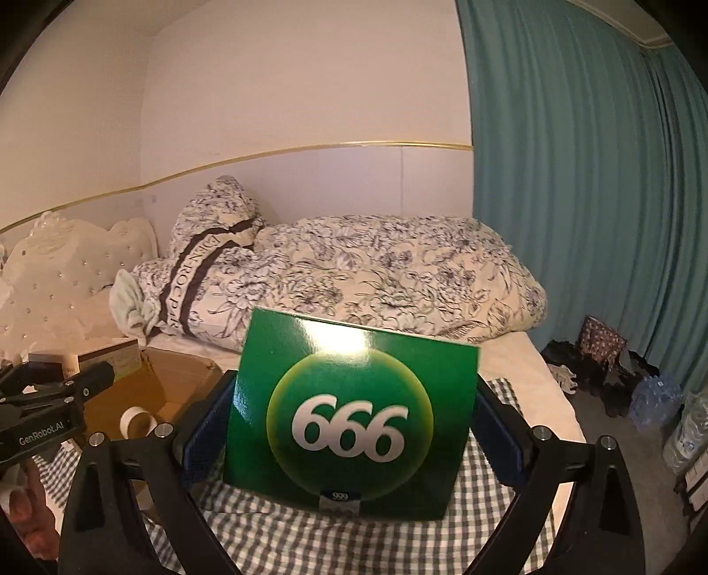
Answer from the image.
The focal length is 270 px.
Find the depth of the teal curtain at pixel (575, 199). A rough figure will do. 104 cm.
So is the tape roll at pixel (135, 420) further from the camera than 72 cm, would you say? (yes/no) No.
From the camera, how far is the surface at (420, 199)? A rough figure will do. 118 cm.
